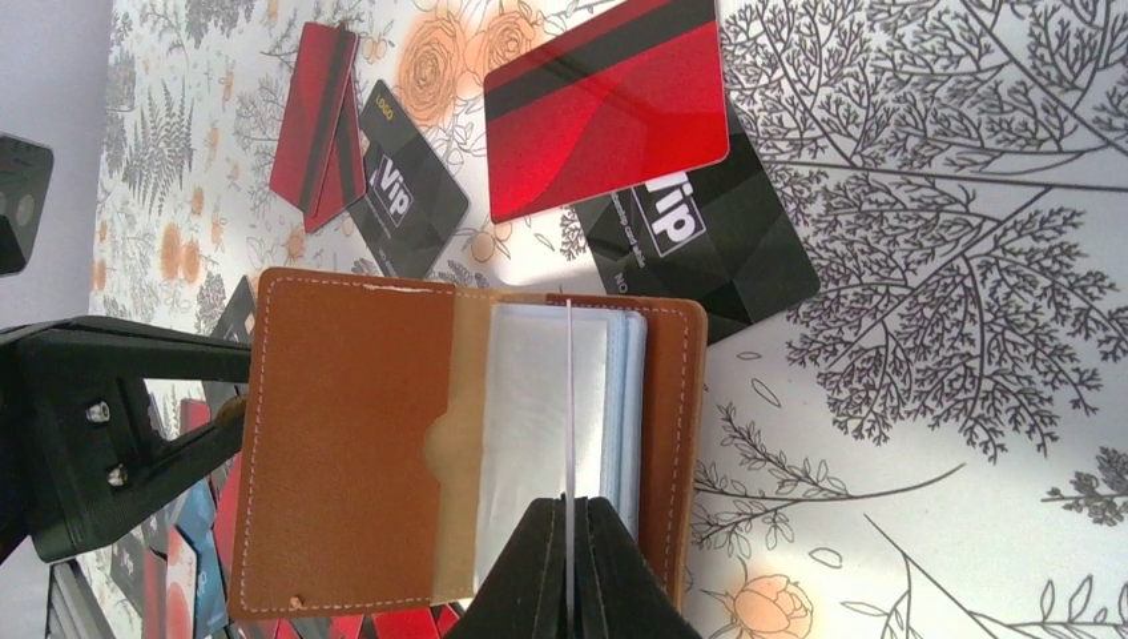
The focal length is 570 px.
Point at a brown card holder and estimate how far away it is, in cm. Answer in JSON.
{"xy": [366, 402], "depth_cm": 16.9}
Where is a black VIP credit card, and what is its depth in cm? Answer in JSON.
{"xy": [409, 212], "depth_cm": 22.6}
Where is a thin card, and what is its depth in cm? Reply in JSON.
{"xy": [604, 103], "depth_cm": 16.8}
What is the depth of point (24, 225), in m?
0.176
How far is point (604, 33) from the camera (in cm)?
16.9
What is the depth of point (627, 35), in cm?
16.4
